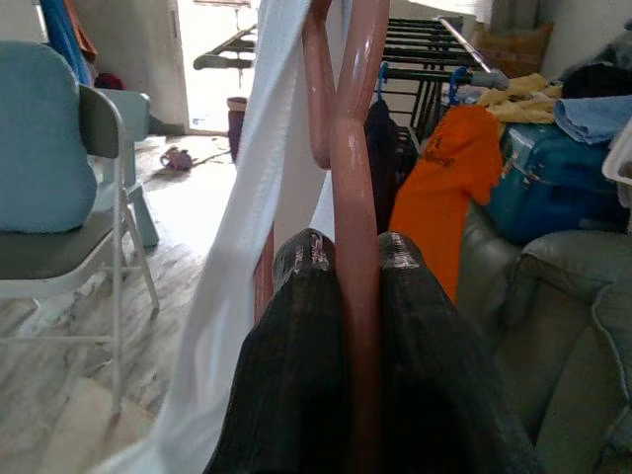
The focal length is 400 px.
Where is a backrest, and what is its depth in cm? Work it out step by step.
Location: (46, 177)
Edge pixels: (48, 47), (48, 231)
Size in pixels = 231 - 47 = 184 px
Real size: about 42.7 cm
Depth = focal length * real size / size in pixels = 400 * 42.7 / 184 = 92.8 cm
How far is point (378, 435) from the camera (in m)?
0.064
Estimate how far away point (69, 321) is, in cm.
122.4
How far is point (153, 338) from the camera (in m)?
1.191
